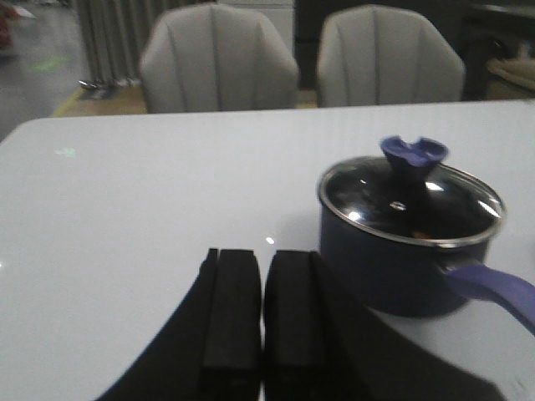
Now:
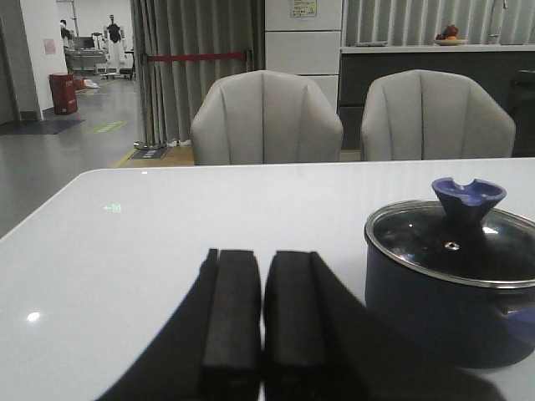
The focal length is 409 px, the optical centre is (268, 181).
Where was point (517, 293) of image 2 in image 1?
[457, 251]
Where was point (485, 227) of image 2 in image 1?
[429, 184]
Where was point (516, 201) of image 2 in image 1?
[462, 151]
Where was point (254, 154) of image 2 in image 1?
[209, 99]
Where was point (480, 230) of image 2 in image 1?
[424, 189]
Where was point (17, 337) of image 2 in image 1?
out of view
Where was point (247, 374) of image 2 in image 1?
on the gripper
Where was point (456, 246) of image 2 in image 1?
[402, 206]
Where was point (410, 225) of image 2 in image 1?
[361, 184]
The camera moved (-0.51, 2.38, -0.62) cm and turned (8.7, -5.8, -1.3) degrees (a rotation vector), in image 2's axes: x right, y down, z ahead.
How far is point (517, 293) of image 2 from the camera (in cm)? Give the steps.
Same point in image 1: (457, 251)
Lens distortion: small
With the camera's turn undone = (457, 251) rotated by (-8.7, 5.8, 1.3) degrees = (517, 328)
Shift in y = 328 − 293 = 35 px
Pixels from centre = 328 − 181 = 147 px
Depth = (focal length × move down − pixels from centre × move ahead) / shift = (409 × 2.38 − 147 × (-0.62)) / 35 = (973.42 − (-91.14)) / 35 = 1064.56 / 35 = 30.4 cm
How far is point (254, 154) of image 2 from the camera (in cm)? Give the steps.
Same point in image 1: (209, 99)
Lens distortion: small
With the camera's turn undone = (209, 99) rotated by (-8.7, 5.8, 1.3) degrees = (253, 162)
Shift in y = 162 − 154 = 8 px, too small to triangulate
Depth ≈ 138.5 cm
